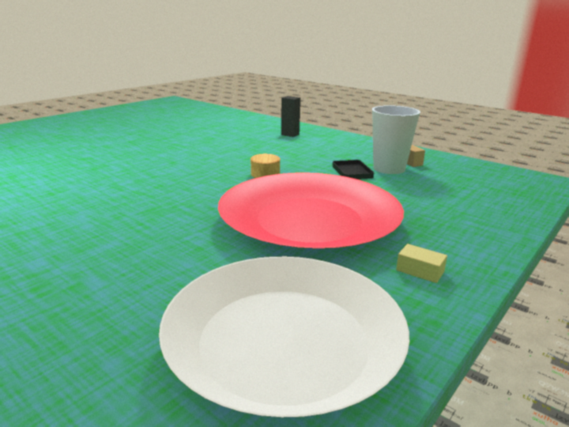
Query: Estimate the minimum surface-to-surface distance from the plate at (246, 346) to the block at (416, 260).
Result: 2.8 inches.
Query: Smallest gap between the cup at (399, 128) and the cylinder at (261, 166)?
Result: 6.5 inches.
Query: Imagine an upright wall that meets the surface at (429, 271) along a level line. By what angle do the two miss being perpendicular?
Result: 90°.
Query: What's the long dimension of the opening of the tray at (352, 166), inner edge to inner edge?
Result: 2.8 inches.
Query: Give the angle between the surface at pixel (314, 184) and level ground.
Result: 26°.
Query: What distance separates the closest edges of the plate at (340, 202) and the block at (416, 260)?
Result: 1.0 inches.
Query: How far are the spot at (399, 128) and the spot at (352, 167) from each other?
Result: 4.3 inches.
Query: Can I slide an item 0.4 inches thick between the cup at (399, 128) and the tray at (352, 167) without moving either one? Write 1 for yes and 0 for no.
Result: 1
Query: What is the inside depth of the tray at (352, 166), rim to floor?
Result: 0.3 inches.
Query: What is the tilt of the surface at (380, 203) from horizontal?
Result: 26°.
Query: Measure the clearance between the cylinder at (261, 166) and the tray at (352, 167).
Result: 3.9 inches.
